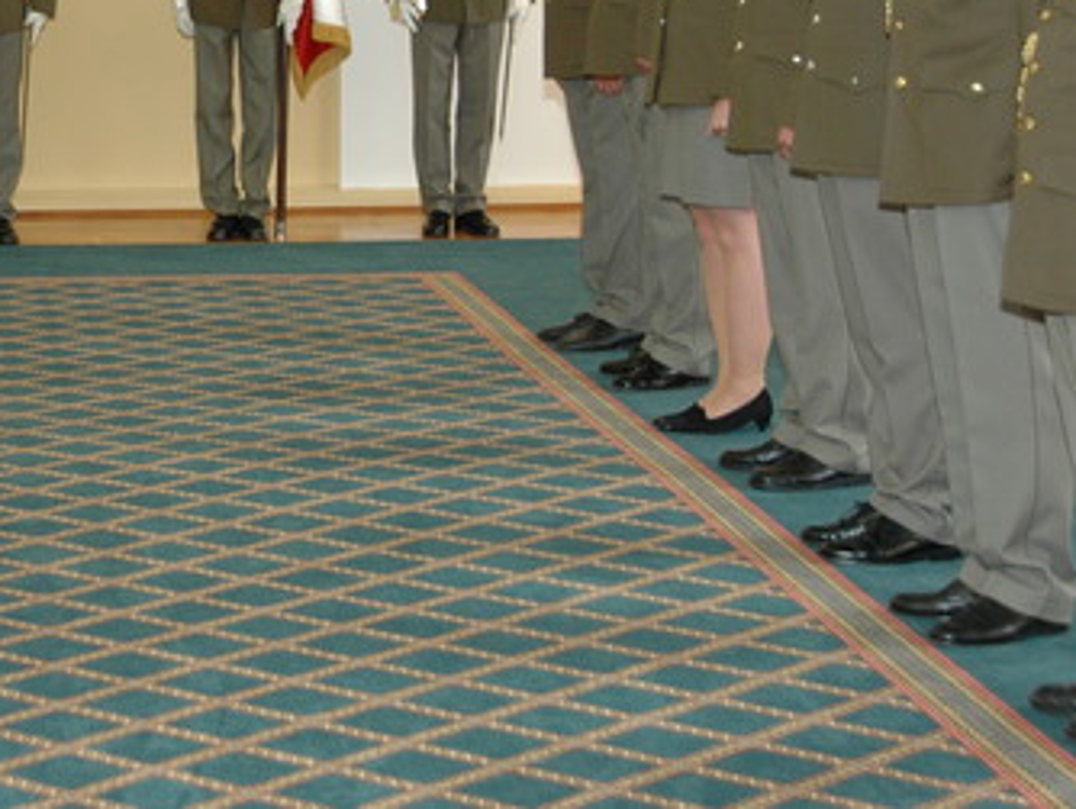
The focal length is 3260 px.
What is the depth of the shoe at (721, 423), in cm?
814.8
